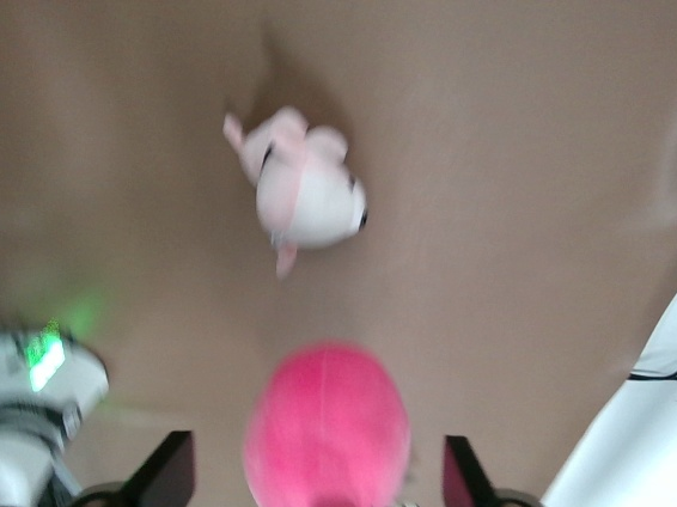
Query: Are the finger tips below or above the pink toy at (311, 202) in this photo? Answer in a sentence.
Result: In the photo, the finger tips are below the pink toy at (311, 202).
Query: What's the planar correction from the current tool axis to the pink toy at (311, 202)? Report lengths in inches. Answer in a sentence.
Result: The sideways and vertical offset from the gripper's axis to the pink toy at (311, 202) is 0.9 inches left and 4.8 inches up.
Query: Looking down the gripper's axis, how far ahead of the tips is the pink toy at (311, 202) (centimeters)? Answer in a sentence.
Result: The along-axis distance from the fingertips to the pink toy at (311, 202) works out to 27.5 centimeters.
